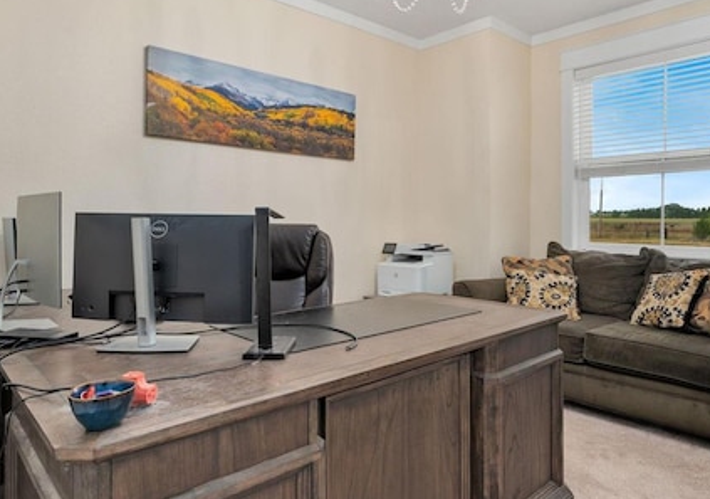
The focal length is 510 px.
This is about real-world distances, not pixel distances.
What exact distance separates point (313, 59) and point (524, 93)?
1.82 m

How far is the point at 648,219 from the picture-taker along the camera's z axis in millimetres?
3686

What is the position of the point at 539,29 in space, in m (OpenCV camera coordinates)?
(1.53, -1.82, 4.12)

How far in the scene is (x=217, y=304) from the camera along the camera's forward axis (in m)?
1.41

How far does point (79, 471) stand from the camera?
88 centimetres

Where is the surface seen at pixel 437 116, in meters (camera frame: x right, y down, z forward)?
(0.71, -1.14, 4.33)

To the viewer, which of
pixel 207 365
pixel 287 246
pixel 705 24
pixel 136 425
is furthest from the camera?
pixel 705 24

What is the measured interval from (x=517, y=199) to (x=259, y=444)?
359cm

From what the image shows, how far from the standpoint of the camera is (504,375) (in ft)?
5.28

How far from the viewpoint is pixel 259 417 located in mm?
1074

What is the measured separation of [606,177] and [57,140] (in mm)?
3705

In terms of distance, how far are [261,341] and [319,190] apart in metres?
2.55

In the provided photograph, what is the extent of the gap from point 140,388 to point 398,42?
12.9 feet

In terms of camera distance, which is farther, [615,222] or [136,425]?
[615,222]

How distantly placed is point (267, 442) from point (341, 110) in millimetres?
3184

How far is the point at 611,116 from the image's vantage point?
3.85 m

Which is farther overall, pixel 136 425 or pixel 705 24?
pixel 705 24

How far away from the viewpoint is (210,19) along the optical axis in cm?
322

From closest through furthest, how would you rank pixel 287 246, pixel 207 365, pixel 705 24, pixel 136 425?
pixel 136 425
pixel 207 365
pixel 287 246
pixel 705 24

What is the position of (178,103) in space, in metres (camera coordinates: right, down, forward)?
(-1.04, -0.87, 3.09)

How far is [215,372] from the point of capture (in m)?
1.23

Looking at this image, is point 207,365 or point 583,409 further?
point 583,409

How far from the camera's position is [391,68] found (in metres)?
4.27
